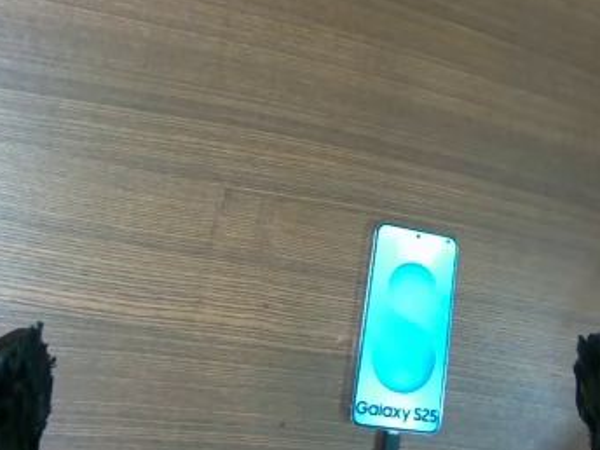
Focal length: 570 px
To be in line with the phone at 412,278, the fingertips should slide 6.6 cm right.
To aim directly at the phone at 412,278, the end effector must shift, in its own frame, down.
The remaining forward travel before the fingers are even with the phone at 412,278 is 27.8 cm.
